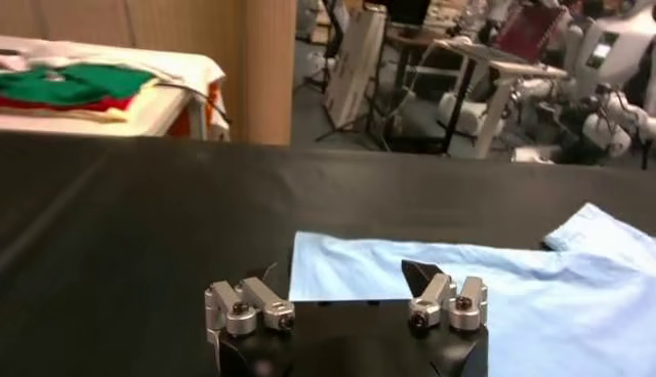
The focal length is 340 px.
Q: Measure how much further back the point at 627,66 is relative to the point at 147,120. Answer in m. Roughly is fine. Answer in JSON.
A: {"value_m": 1.0}
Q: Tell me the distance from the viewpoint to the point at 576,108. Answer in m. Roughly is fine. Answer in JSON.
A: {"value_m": 1.4}
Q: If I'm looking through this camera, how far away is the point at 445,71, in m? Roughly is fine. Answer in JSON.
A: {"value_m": 3.7}
